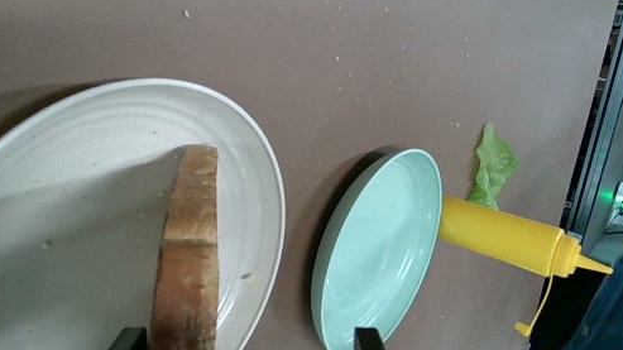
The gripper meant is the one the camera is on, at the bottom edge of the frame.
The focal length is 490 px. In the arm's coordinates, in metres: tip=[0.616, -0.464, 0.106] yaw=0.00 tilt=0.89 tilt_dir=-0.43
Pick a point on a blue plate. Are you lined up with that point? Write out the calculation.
Blue plate: pixel (381, 234)
Where the gripper would land if it went straight down: (91, 238)
Offset right in the picture ≈ 0.277 m
Offset up in the picture ≈ -0.134 m
Picture right, in the arm's axes = (cos(yaw), sin(yaw)) = (cos(0.00), sin(0.00)) = (1.000, 0.000)
Picture up, in the arm's axes = (-sin(yaw), cos(yaw)) = (0.000, 1.000)
Move = offset right × picture right + offset up × picture up = 0.277 × (1.000, 0.000) + (-0.134) × (0.000, 1.000) = (0.277, -0.134) m
Goal = tip + move = (0.616, -0.464) + (0.277, -0.134) = (0.893, -0.598) m
Distance to move = √(0.277² + (-0.134)²) = 0.308 m
Lined up (within 0.02 m)? 0.308 ≥ 0.02, so no
